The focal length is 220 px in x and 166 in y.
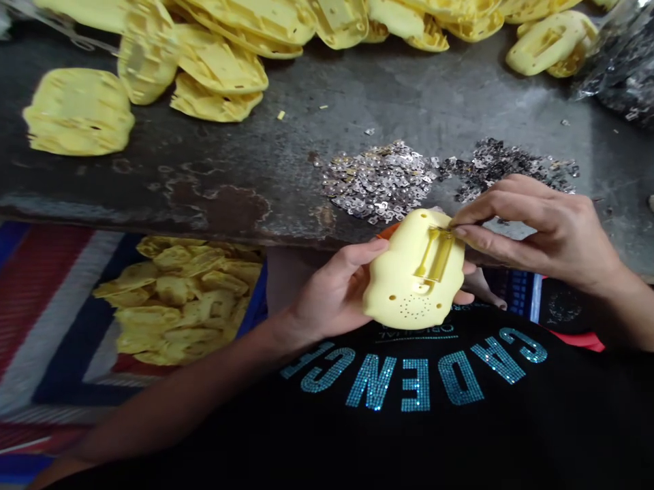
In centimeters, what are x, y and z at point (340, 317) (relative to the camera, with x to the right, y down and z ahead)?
(1.0, 7.7, 19.0)

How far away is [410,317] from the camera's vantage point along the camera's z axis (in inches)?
5.55

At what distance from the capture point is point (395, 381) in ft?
0.465

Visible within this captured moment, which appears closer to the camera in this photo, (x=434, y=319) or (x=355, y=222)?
(x=434, y=319)

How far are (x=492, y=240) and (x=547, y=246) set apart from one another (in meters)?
0.035

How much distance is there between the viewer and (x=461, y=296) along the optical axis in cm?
14.8

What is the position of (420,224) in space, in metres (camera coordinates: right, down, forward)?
(0.064, -0.020, 0.153)

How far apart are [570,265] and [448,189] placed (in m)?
0.182

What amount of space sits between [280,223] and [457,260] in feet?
0.652

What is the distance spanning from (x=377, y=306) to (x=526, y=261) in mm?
106

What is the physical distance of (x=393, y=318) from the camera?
0.141m

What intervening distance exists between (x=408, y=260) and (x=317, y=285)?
0.065 m

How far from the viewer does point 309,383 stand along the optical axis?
0.523 ft

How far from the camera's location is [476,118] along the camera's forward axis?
0.239m

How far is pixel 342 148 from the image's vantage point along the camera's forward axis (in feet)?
0.912

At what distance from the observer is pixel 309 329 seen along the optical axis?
0.197 meters

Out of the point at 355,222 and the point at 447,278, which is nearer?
the point at 447,278

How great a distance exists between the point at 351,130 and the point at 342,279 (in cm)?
24.4

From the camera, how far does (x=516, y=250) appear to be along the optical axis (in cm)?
11.0

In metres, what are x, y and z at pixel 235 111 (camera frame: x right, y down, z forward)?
(-0.087, -0.188, 0.300)
